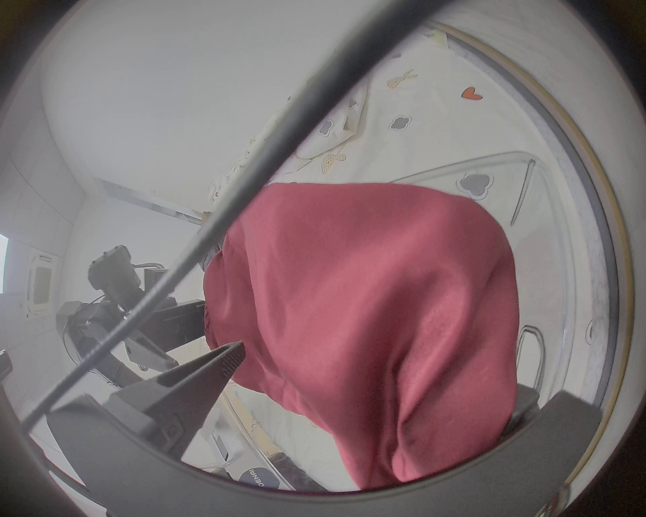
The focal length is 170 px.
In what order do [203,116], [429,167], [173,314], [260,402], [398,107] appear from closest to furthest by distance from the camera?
1. [173,314]
2. [429,167]
3. [398,107]
4. [260,402]
5. [203,116]

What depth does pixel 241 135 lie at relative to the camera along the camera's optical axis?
98.8 centimetres

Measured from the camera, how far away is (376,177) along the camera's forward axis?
0.897 feet

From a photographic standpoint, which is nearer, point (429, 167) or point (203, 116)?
point (429, 167)

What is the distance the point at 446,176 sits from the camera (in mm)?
187

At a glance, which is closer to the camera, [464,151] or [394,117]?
[464,151]

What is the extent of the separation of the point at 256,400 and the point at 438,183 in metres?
0.615

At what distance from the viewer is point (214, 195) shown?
1.414 m

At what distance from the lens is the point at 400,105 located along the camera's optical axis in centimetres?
26.5

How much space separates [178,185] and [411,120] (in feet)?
7.621

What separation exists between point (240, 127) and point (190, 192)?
1.284m

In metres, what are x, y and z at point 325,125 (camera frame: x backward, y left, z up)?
(-0.337, -0.006, 0.303)

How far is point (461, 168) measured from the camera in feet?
0.570

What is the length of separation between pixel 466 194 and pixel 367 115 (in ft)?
1.000

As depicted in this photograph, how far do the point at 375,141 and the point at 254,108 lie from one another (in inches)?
38.45

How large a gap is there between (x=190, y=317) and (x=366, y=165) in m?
0.360

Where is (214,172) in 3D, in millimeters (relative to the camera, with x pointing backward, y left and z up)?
(-1387, 1024, 819)

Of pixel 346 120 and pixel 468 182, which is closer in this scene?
pixel 468 182

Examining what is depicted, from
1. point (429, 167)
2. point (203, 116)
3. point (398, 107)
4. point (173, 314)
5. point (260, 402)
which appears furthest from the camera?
point (203, 116)

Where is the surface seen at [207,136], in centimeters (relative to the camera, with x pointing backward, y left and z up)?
(-97.5, 84.4, 90.4)

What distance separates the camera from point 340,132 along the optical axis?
0.322 meters

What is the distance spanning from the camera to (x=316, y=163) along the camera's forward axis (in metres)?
0.431

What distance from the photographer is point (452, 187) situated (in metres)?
0.181
